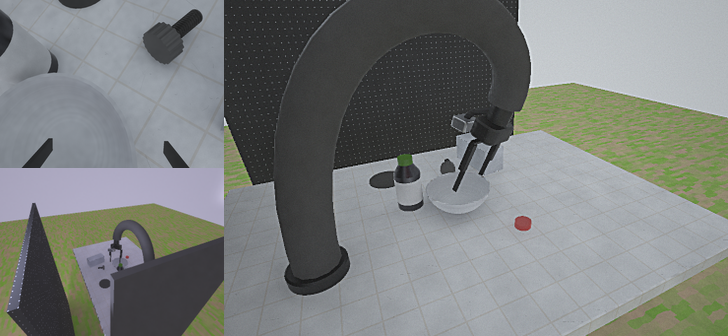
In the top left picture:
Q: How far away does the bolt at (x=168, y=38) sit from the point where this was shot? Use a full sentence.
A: The camera sees the bolt at (x=168, y=38) at a depth of 118 mm.
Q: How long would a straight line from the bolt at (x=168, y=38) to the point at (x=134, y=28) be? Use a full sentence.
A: The real-world distance between the bolt at (x=168, y=38) and the point at (x=134, y=28) is approximately 62 mm.
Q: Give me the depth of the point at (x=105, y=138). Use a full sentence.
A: The camera is separated from the point at (x=105, y=138) by 131 mm.
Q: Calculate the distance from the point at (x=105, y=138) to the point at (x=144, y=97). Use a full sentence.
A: Going straight from the point at (x=105, y=138) to the point at (x=144, y=97) covers 57 mm.
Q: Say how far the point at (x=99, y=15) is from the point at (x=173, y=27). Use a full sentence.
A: distance from the point at (x=99, y=15) to the point at (x=173, y=27) is roughly 97 mm
